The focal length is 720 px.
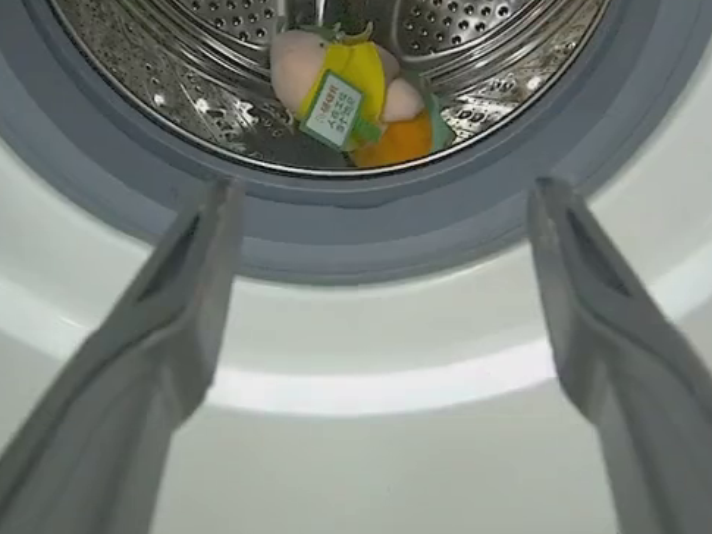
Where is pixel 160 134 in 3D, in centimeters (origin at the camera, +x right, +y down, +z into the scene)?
(-11.6, -7.9, 42.7)

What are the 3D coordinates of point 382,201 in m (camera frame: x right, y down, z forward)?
(0.014, -0.037, 0.411)

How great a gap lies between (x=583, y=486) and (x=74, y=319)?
0.326 m

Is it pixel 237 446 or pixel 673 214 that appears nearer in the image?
pixel 673 214

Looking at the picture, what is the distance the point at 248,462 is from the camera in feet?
1.523

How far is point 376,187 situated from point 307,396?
12.7 cm

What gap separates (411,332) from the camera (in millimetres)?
415

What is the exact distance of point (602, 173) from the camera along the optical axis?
0.337 m

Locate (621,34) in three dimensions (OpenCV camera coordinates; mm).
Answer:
(123, -107, 317)

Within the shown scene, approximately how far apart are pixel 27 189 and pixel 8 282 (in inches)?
2.45

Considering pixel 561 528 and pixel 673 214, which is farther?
pixel 561 528

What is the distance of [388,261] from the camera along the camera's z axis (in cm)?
38.2

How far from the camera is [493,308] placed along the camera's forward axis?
401 mm

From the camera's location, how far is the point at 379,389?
0.432m

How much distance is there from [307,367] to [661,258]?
0.678ft

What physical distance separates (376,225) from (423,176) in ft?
0.132

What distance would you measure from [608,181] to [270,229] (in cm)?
17.7

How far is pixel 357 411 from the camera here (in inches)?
16.94

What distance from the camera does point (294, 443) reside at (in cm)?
44.9

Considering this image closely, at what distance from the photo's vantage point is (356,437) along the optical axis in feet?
1.456
